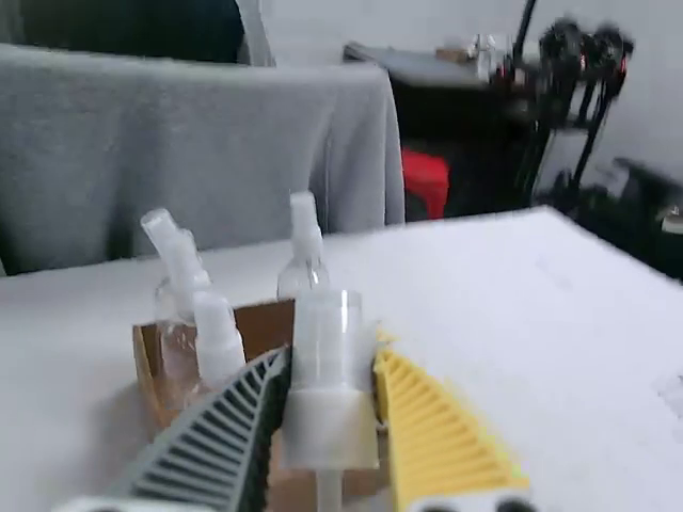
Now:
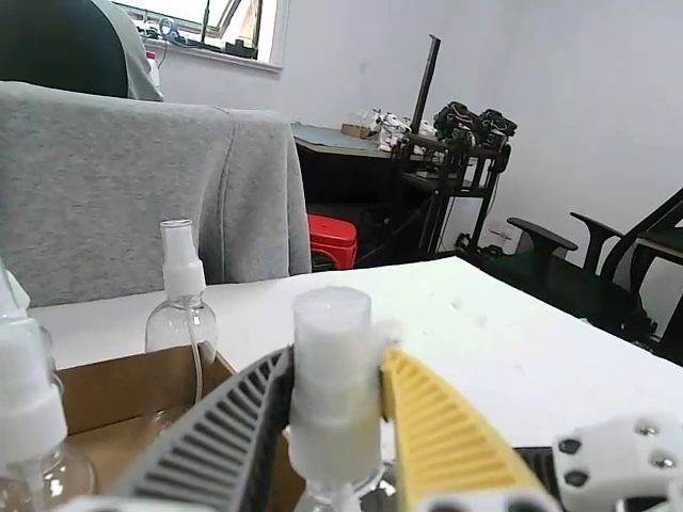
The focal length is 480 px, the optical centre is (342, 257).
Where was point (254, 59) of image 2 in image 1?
out of view
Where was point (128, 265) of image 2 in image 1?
[251, 215]
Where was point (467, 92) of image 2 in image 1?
[582, 8]
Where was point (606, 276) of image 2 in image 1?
out of view
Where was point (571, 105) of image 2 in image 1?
out of view
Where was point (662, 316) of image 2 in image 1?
out of view
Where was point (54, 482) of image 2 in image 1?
hidden
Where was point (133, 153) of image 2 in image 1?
[256, 119]
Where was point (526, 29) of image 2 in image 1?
out of view
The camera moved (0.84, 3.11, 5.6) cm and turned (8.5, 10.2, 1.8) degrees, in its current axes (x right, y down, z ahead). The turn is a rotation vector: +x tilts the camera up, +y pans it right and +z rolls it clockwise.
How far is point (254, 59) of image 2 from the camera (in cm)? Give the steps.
Same point in image 1: out of view, so can't triangulate
Depth by eye ≈ 235.8 cm
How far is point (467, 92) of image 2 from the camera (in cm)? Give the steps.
Same point in image 1: (582, 8)
Lens distortion: small
Corrected for the turn = (582, 8) rotated by (-8.5, -10.2, -1.8) degrees = (466, 100)
Shift in y = 100 - 92 = 8 px, too small to triangulate
Depth by eye ≈ 292.8 cm
